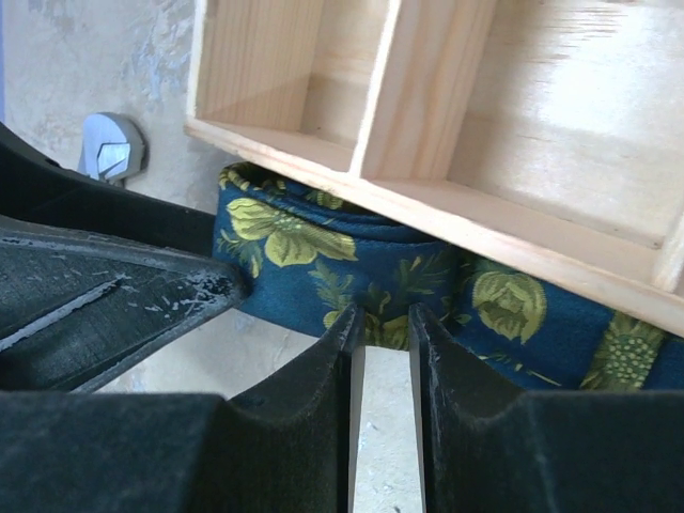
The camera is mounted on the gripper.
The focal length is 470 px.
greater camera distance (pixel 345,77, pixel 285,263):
pixel 345,77
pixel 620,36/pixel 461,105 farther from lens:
pixel 461,105
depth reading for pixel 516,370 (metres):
0.143
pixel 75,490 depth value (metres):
0.032
